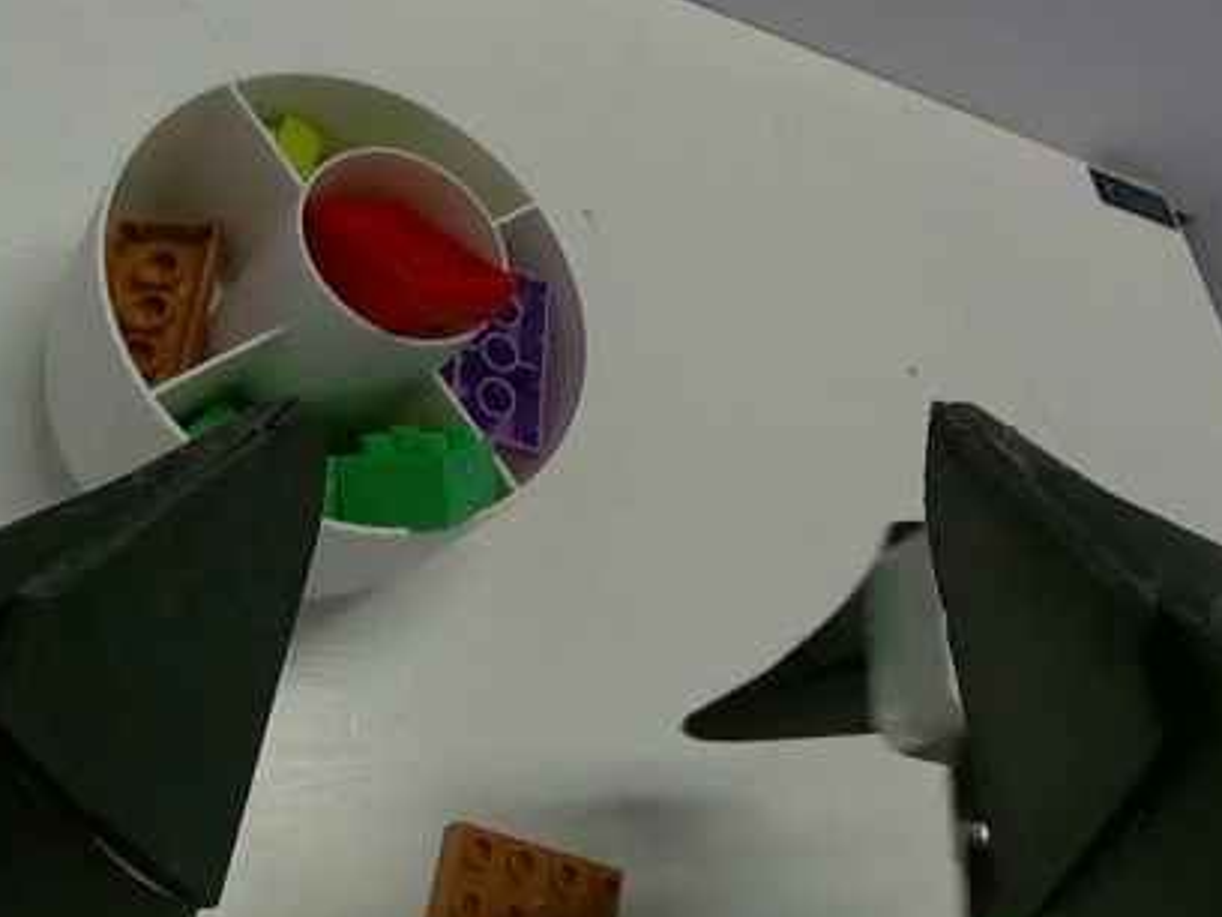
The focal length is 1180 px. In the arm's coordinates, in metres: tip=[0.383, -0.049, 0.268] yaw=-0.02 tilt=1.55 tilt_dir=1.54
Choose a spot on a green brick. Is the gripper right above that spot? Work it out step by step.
Green brick: at (426, 477)
Spot straight below the gripper: (85, 825)
Gap right in the picture: about 0.038 m
Gap up in the picture: about 0.071 m
Picture right, in the arm's axes = (cos(yaw), sin(yaw)) = (cos(-0.02), sin(-0.02)) = (1.000, -0.020)
Picture up, in the arm's axes = (-sin(yaw), cos(yaw)) = (0.020, 1.000)
Move = gap right * picture right + gap up * picture up = 0.038 * (1.000, -0.020) + 0.071 * (0.020, 1.000) = (0.039, 0.070) m
New position = tip + move = (0.383, -0.049) + (0.039, 0.070) = (0.422, 0.021) m
Length of the move = sqrt(0.039^2 + 0.070^2) = 0.080 m
Lined up (within 0.02 m)? 0.080 >= 0.02, so no
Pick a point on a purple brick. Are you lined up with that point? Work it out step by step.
Purple brick: at (498, 373)
Spot straight below the gripper: (85, 825)
Gap right in the picture: about 0.065 m
Gap up in the picture: about 0.126 m
Picture right, in the arm's axes = (cos(yaw), sin(yaw)) = (cos(-0.02), sin(-0.02)) = (1.000, -0.020)
Picture up, in the arm's axes = (-sin(yaw), cos(yaw)) = (0.020, 1.000)
Move = gap right * picture right + gap up * picture up = 0.065 * (1.000, -0.020) + 0.126 * (0.020, 1.000) = (0.068, 0.125) m
New position = tip + move = (0.383, -0.049) + (0.068, 0.125) = (0.451, 0.076) m
Length of the move = sqrt(0.068^2 + 0.125^2) = 0.142 m
Lined up (within 0.02 m)? 0.142 >= 0.02, so no
